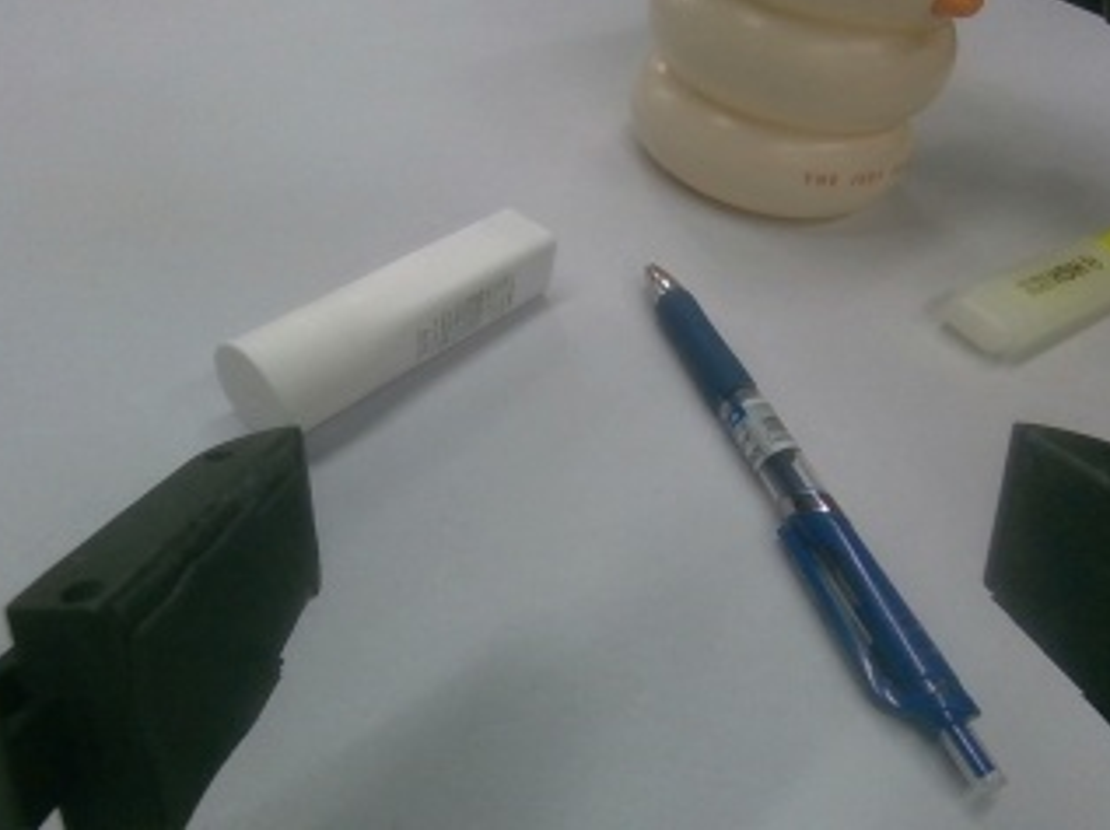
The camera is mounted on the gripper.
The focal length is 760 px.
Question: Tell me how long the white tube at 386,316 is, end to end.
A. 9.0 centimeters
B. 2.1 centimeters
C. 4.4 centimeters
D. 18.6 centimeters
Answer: A

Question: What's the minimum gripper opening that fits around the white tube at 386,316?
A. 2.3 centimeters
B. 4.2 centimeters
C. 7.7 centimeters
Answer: A

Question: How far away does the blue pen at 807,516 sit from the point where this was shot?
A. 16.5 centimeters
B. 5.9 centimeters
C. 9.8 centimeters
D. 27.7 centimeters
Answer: A

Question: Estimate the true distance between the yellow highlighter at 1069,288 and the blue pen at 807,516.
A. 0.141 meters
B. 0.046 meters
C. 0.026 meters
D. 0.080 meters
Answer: A

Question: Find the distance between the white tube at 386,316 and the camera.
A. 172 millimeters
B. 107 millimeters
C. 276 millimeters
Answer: A

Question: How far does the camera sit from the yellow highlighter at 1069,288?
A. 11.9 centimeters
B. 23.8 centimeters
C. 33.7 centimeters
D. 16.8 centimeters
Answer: B

